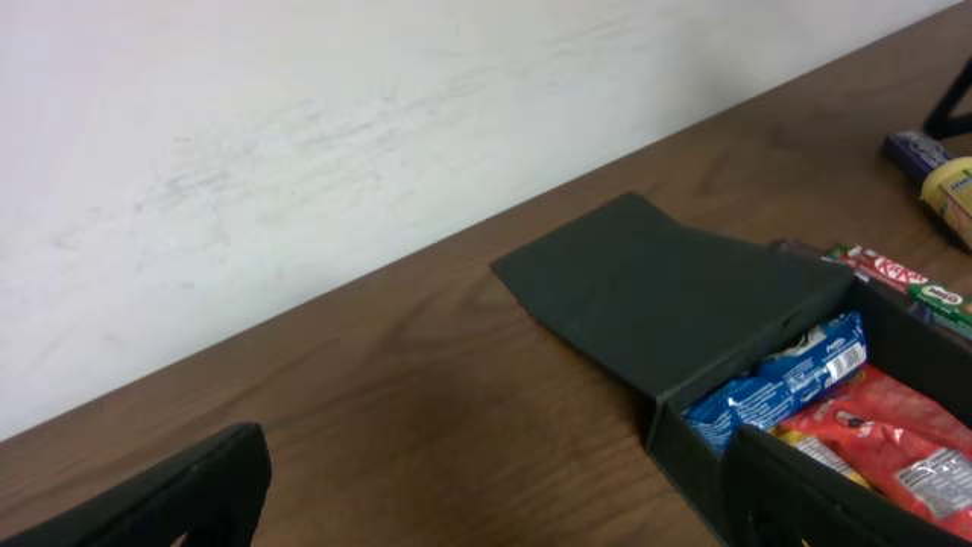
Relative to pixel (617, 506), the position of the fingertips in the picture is higher.
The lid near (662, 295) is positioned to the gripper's right.
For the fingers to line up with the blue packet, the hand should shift 193 mm to the right.
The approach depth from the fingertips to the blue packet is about 207 mm.
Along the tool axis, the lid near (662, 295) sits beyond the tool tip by 316 mm.
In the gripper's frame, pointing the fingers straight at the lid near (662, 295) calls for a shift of 155 mm to the right and 139 mm down.
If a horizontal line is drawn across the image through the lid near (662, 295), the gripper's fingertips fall below it.
